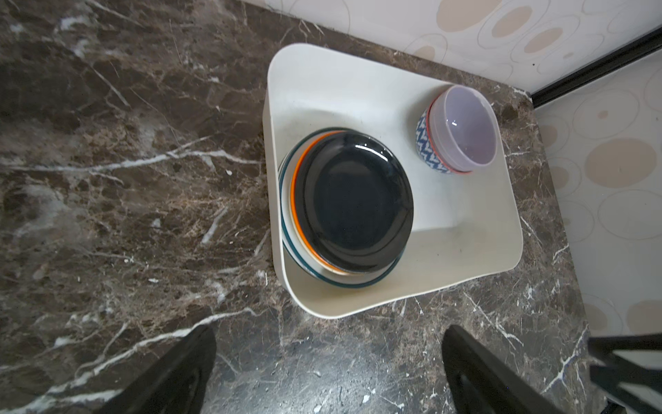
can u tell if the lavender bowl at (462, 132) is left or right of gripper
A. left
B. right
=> B
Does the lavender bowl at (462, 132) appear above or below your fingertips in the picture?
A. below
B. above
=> B
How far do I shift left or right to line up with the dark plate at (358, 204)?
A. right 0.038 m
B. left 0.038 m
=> A
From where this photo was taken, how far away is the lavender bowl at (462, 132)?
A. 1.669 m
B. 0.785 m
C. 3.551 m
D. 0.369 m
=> D
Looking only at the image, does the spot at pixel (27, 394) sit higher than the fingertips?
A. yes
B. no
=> B
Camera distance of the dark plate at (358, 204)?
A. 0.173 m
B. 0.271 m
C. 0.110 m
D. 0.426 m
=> B
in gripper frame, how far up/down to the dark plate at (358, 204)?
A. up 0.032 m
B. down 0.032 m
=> B
